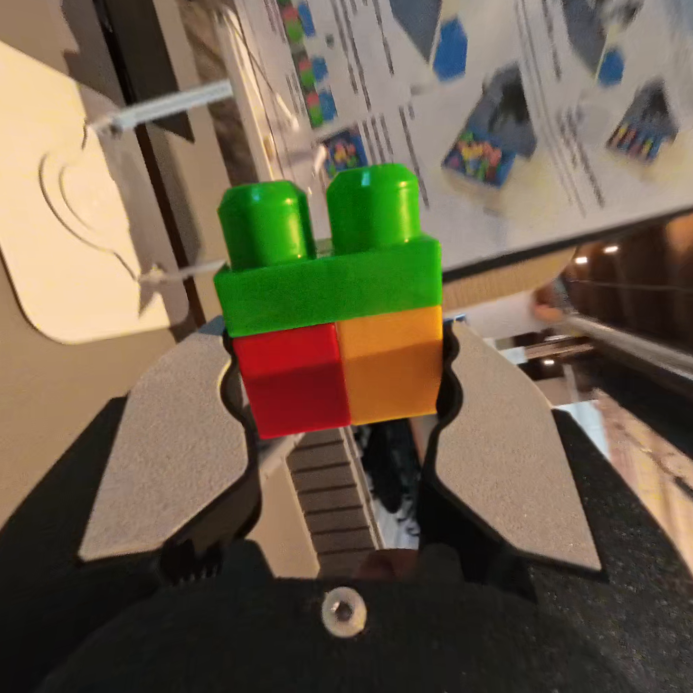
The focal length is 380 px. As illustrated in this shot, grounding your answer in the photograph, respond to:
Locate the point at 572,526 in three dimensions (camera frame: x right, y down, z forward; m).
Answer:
(0.038, 0.031, 0.066)

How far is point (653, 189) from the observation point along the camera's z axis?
0.873 ft

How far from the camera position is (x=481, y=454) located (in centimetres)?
7.9

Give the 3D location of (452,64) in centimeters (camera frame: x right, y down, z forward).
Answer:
(7.9, -21.3, 29.0)

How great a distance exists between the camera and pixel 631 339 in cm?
426.0

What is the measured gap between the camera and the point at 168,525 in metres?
0.063

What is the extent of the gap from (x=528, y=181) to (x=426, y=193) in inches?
2.87

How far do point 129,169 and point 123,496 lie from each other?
40.3 centimetres

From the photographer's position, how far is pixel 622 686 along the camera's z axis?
0.046 meters

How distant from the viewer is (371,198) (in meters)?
0.101

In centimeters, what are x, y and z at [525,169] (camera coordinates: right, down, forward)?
(13.1, -13.0, 28.3)

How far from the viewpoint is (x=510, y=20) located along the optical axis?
27.9 centimetres

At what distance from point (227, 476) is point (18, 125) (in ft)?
1.164

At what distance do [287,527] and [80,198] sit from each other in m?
0.426

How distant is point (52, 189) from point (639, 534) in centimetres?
38.2

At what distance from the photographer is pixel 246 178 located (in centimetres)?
237.9

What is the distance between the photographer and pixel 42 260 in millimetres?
271

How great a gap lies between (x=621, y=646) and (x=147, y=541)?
69mm
